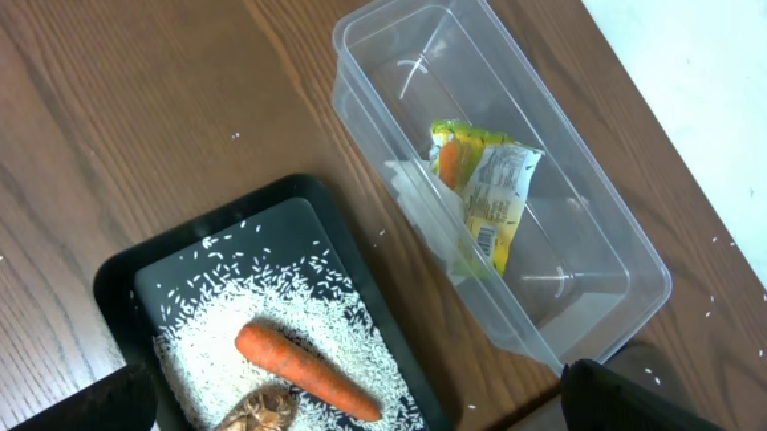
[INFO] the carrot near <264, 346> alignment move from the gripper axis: left 73 mm, down 153 mm
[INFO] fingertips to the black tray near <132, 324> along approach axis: 198 mm
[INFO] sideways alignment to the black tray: left 178 mm
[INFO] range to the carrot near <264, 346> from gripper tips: 253 mm
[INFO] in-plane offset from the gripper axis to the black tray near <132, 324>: left 178 mm, down 139 mm
